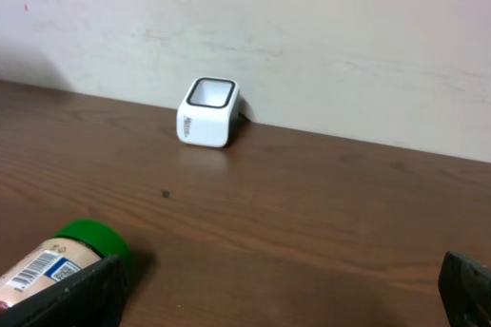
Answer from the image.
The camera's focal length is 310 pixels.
### I want to know the distance between the gripper fingertips and the barcode seen at x=23, y=279. Give it in inches.
7.8

